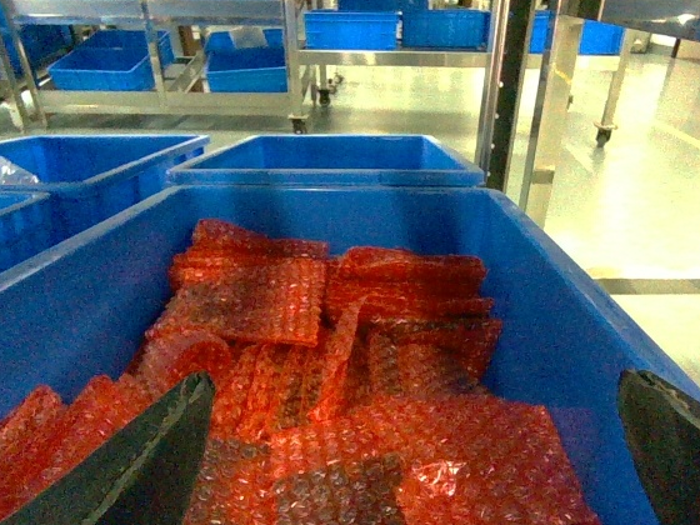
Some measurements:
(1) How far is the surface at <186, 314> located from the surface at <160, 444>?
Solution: 0.353 m
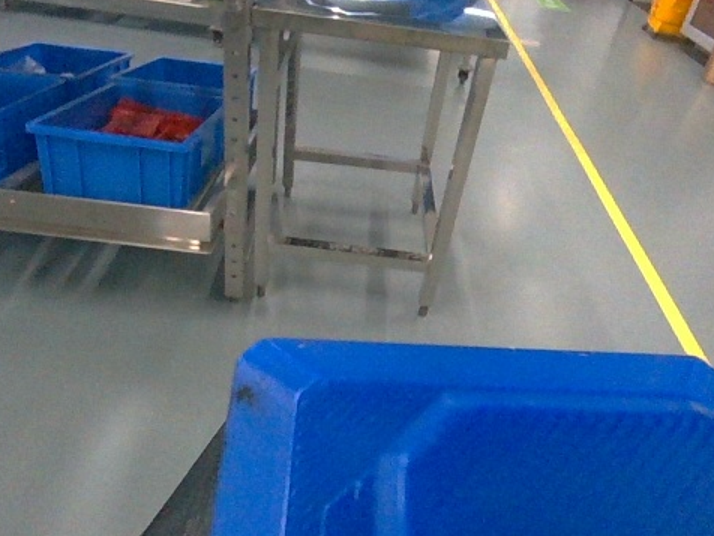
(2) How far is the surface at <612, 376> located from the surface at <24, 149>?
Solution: 1.658 m
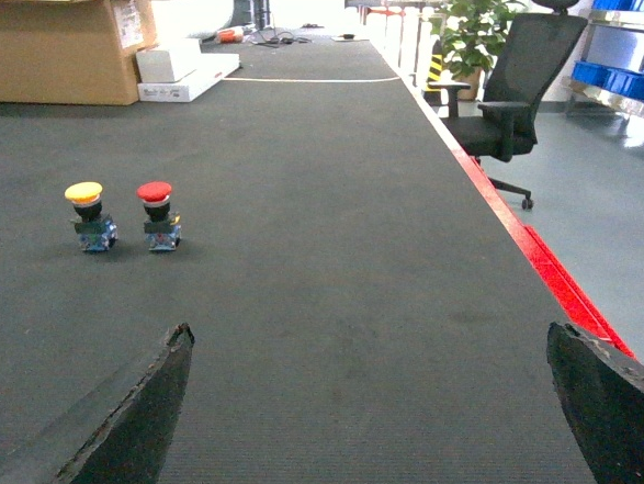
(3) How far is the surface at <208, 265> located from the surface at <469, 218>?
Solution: 0.364 m
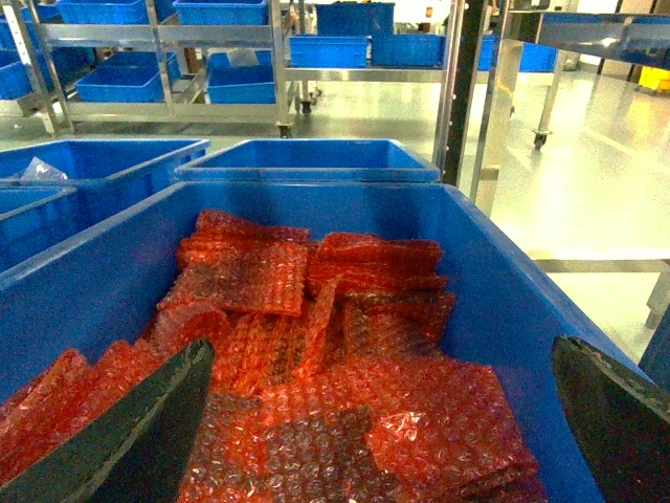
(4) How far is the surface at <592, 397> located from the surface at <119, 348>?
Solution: 0.299 m
